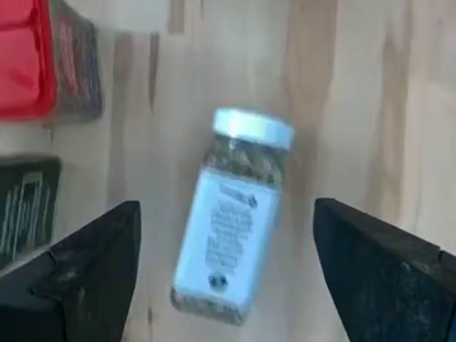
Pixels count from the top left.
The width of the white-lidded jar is 4.2 cm.
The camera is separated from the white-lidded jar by 20.5 cm.
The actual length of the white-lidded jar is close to 10.7 cm.
